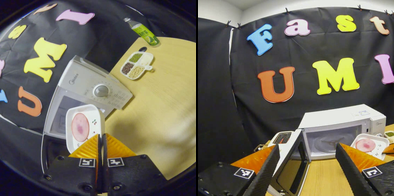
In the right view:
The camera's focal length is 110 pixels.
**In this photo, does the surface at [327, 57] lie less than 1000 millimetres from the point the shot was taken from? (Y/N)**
Y

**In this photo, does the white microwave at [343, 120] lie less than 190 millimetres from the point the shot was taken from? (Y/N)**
N

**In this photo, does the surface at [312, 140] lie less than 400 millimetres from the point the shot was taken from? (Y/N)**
N

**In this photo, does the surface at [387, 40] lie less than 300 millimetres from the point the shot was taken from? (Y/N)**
N

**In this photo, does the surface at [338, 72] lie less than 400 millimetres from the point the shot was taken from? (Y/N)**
N

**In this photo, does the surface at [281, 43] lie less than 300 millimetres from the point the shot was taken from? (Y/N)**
N

